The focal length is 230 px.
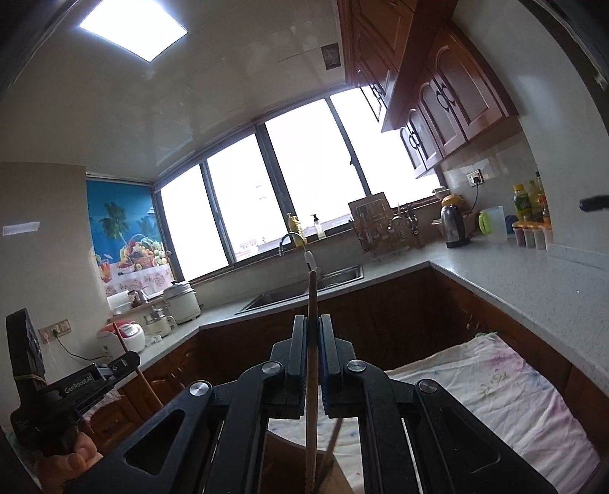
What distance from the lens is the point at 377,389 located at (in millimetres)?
65

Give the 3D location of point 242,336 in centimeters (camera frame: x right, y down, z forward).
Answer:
(-39.9, 45.6, 130.8)

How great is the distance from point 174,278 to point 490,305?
2495mm

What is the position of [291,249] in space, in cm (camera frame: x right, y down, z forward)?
(-13.1, -8.0, 176.4)

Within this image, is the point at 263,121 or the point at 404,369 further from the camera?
the point at 263,121

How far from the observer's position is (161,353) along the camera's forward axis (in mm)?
1008

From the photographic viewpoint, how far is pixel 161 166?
1.893 meters

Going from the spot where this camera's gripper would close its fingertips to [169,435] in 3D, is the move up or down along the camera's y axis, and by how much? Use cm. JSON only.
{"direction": "down", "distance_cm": 1.7}

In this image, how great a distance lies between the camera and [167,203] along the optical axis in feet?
6.970

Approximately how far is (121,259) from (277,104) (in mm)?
1890

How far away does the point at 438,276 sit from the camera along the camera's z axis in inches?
38.30

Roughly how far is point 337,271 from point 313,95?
1.535m

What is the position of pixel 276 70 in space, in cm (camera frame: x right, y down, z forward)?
(-22.5, -132.9, 122.3)

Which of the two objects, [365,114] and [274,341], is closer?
[274,341]

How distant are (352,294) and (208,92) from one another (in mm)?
1629

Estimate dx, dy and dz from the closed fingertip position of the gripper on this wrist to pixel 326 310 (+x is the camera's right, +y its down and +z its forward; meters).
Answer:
(0.089, 0.221, 1.062)

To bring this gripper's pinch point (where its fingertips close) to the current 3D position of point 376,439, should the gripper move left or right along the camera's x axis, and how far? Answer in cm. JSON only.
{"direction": "right", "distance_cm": 1.6}

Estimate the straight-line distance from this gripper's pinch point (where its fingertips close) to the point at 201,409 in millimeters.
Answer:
82

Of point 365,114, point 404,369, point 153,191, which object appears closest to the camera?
point 404,369

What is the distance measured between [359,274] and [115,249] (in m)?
1.931

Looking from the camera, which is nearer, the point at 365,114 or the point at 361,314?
the point at 361,314

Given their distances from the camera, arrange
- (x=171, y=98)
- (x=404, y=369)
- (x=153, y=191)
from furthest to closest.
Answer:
(x=153, y=191)
(x=171, y=98)
(x=404, y=369)

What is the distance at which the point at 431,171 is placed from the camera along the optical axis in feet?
5.373

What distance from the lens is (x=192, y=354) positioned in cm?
122.4

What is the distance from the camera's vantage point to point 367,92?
1351 millimetres

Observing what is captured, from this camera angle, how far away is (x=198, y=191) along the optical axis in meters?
2.039

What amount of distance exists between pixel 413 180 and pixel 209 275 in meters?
1.999
